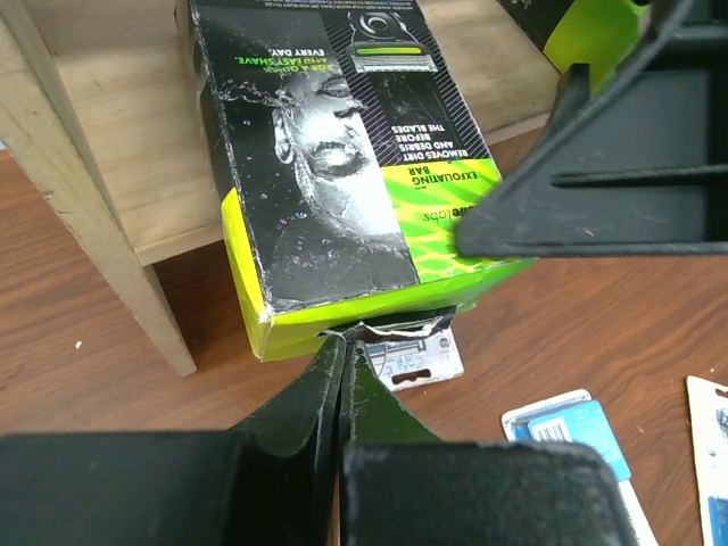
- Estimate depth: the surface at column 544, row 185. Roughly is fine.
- The camera is 5 inches from the surface at column 544, row 185.
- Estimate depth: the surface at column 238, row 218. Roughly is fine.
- The camera is 5 inches from the surface at column 238, row 218.
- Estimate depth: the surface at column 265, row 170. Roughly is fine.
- The camera is 6 inches from the surface at column 265, row 170.
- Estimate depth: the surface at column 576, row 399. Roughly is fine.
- The camera is 17 inches from the surface at column 576, row 399.
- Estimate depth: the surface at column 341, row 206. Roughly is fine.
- The camera is 6 inches from the surface at column 341, row 206.
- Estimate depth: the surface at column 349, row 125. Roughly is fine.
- The camera is 6 inches from the surface at column 349, row 125.
